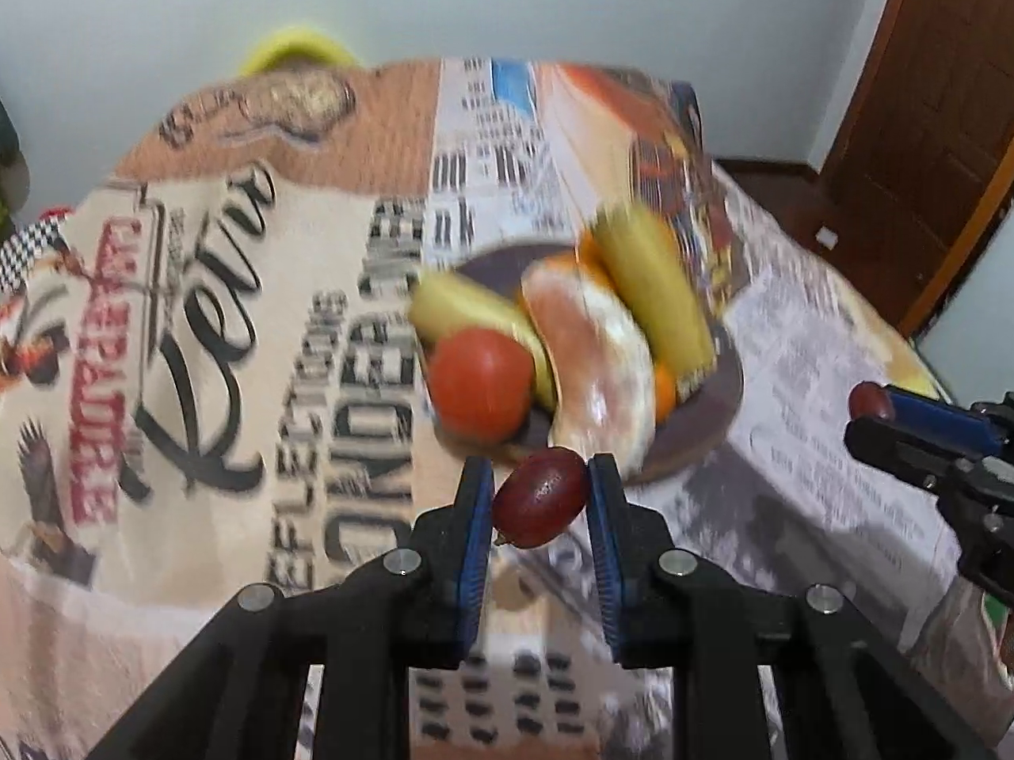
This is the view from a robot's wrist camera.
Camera-to-small dark red fruit located at column 543, row 494 range?
110 mm
Before I do anything, I need to know how wide the small dark red fruit located at column 543, row 494 is.
18 mm
Calculate the distance from the brown plate located at column 698, row 423 to the red tomato located at column 478, row 369.
131 mm
So how far away from us is the red tomato located at column 478, row 369 in this picture?
199 mm
What's the end-to-end length of the small dark red fruit located at column 543, row 494?
28 mm
